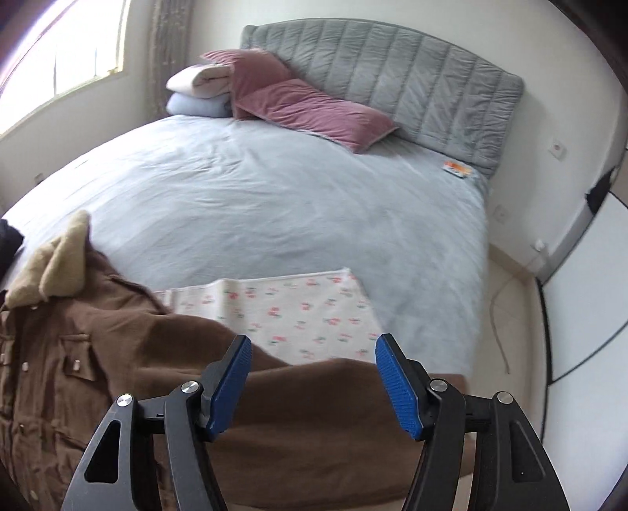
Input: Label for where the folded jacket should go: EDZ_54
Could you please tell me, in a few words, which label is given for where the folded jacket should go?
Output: EDZ_54
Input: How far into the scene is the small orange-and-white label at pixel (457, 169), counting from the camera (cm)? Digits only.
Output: 83.3
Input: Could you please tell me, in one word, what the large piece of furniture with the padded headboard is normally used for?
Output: Sleeping
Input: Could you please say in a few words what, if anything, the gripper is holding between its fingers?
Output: Nothing
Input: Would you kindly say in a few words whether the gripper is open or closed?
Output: It is open
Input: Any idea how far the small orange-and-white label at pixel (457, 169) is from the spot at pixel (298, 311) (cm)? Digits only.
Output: 95.9
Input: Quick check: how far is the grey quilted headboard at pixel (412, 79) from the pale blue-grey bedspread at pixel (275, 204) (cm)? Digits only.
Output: 100.7
